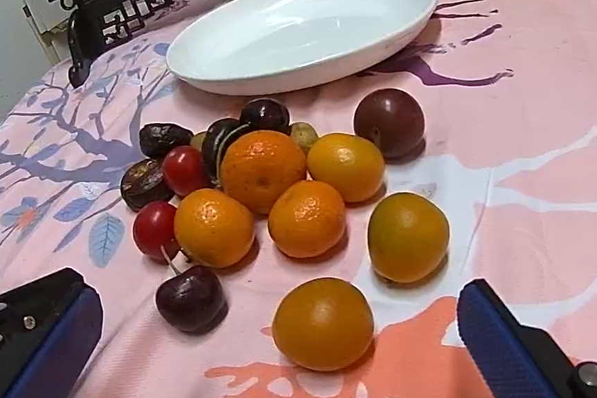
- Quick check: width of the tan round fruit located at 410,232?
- I'd say 3.4 cm.
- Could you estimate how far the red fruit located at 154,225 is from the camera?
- Maybe 21.8 cm.
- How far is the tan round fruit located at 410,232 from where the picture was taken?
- Estimated at 16.3 cm.
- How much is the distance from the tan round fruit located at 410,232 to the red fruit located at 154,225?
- The distance is about 13.0 cm.
